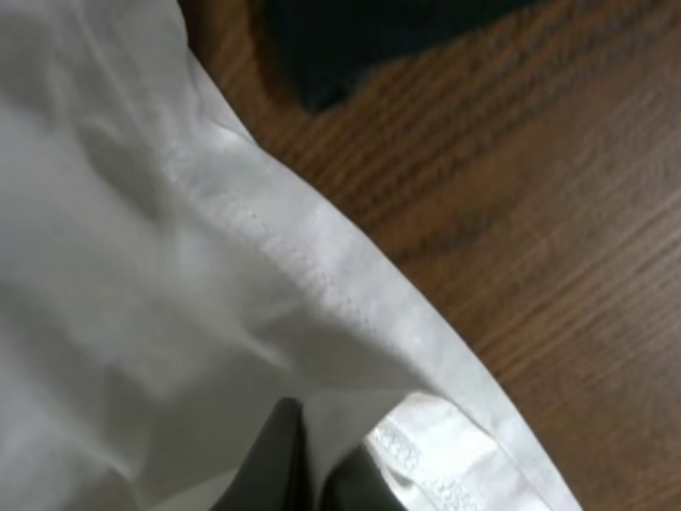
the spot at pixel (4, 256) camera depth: 128 mm
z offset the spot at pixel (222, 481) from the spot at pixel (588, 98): 39 mm
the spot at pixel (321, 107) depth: 96 mm
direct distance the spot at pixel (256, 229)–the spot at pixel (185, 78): 40 mm
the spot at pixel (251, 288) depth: 116 mm
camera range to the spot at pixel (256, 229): 112 mm
